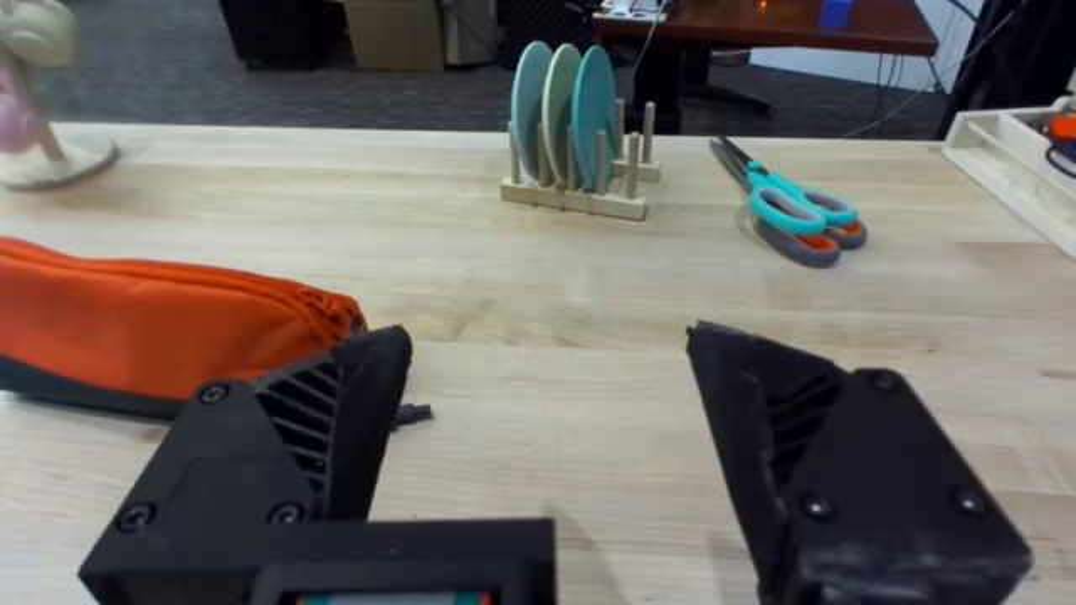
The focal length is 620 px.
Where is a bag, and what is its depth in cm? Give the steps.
Position in the image: (160, 320)
Opposite edges: (167, 397), (185, 262)
Size in pixels = √((185 − 167)² + (397 − 262)²) = 136 px
Actual size ≈ 7.5 cm
Depth = focal length × actual size / size in pixels = 620 × 7.5 / 136 = 34.2 cm
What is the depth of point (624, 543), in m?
0.298
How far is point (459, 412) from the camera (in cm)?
36.1
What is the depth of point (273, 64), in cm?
323.3
